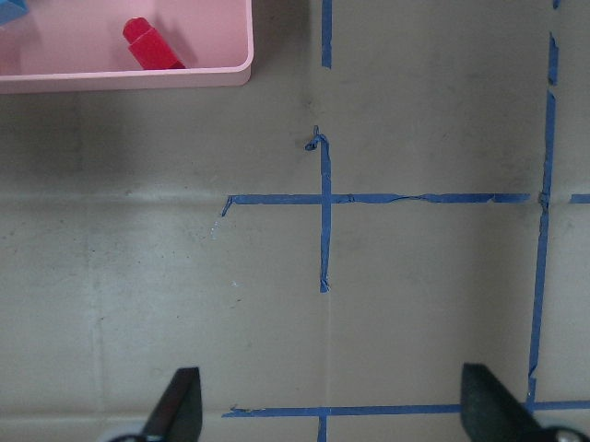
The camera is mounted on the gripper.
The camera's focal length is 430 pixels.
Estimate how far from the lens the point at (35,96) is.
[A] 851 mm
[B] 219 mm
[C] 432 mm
[C] 432 mm
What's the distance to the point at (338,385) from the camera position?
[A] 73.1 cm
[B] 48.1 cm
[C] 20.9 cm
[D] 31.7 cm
[B] 48.1 cm
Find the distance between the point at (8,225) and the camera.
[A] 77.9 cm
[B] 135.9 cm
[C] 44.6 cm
[C] 44.6 cm
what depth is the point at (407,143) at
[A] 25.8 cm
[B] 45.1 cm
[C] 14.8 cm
[B] 45.1 cm
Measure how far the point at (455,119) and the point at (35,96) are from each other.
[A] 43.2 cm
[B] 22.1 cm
[A] 43.2 cm
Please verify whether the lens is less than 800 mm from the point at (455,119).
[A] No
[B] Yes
[B] Yes
